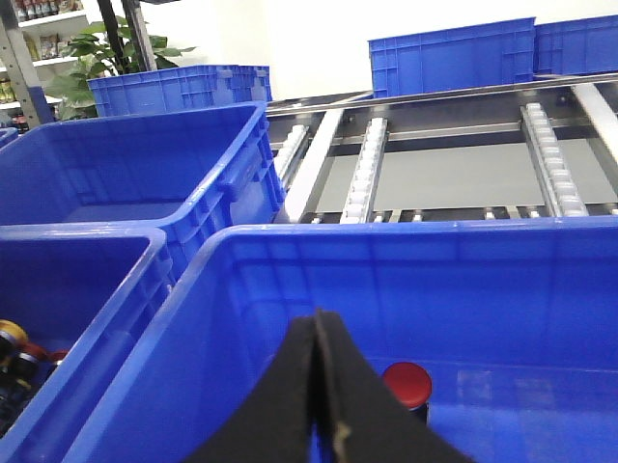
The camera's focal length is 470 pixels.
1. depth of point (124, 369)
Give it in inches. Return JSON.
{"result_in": 12.4}
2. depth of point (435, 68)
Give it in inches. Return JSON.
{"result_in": 51.8}
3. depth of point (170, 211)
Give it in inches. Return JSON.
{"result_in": 32.0}
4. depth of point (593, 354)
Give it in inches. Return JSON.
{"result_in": 16.2}
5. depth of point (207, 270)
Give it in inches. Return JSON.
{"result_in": 15.7}
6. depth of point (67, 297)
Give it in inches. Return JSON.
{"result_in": 21.0}
